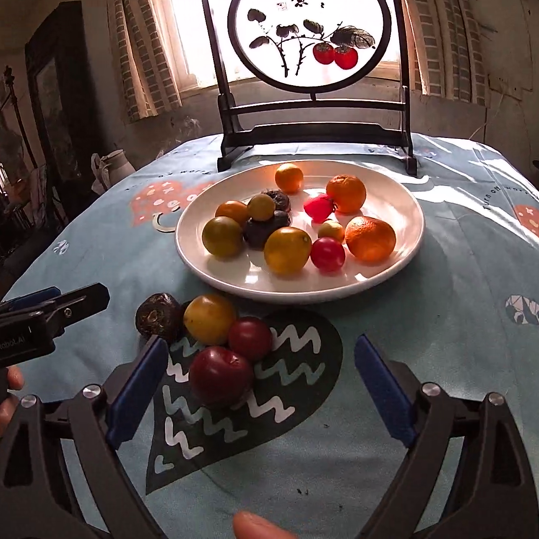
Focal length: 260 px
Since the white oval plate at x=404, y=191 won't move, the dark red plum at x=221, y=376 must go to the right in the image to meet it.
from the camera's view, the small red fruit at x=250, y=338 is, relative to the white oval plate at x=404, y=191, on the left.
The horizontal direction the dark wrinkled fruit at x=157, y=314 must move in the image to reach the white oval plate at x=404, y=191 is right.
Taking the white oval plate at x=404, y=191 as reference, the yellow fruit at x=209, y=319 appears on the left side in the photo.
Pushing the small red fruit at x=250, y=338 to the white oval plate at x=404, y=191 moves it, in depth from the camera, farther
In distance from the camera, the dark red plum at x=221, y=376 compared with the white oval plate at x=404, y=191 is closer.
